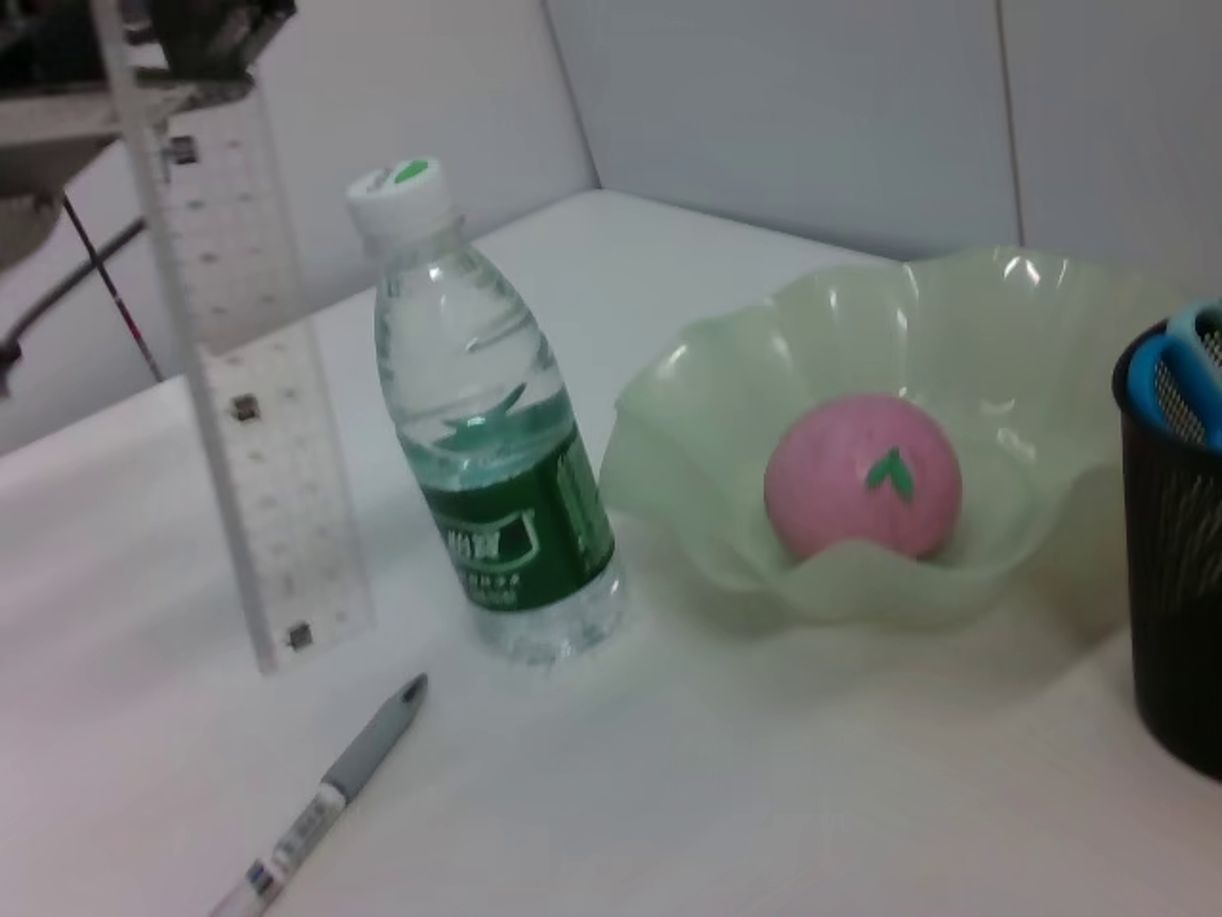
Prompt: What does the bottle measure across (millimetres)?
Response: about 59 millimeters

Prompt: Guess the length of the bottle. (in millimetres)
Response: about 182 millimeters

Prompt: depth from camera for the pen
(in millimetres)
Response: about 382 millimeters

